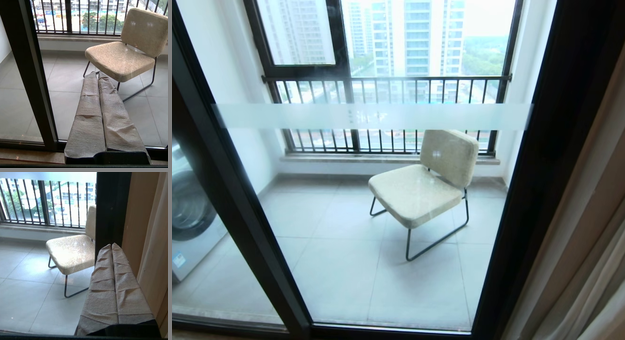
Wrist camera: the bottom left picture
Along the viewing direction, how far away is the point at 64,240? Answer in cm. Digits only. 173.3
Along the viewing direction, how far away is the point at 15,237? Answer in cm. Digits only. 244.2
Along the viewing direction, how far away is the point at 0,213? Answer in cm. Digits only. 239.4
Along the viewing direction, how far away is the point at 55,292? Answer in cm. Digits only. 161.0
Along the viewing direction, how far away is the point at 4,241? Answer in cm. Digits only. 243.0
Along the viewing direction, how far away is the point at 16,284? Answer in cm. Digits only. 174.5
